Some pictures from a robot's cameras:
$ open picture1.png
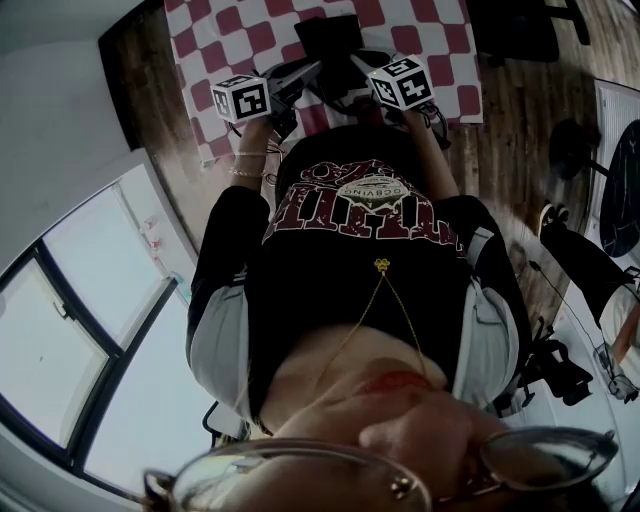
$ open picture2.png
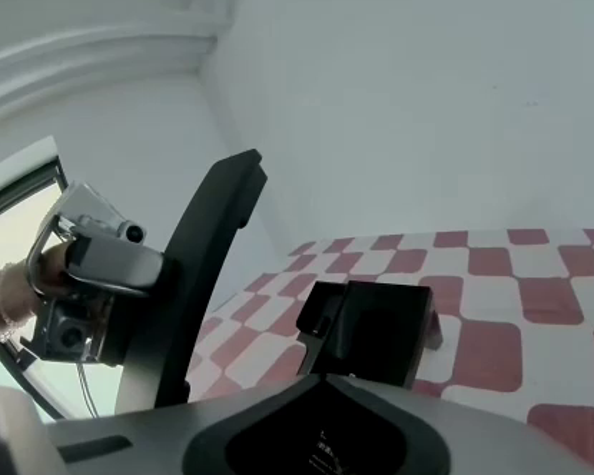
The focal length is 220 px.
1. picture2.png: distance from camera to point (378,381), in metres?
0.11 m
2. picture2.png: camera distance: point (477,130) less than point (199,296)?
no
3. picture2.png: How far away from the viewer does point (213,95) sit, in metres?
1.40 m
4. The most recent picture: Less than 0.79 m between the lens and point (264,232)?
no
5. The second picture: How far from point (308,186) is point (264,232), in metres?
0.62 m
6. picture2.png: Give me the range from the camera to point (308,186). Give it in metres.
1.27 m
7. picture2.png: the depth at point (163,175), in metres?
1.23 m
